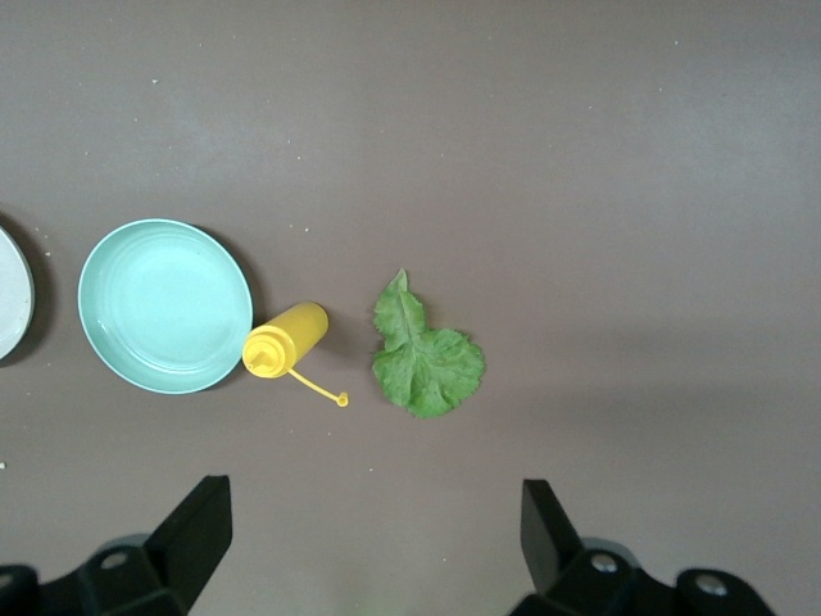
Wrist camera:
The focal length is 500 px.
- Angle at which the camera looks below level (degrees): 79
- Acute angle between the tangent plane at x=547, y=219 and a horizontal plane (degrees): 0
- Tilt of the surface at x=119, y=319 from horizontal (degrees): 13
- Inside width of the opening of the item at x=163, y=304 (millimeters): 186
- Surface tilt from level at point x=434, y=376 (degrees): 5
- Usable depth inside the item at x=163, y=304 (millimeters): 19
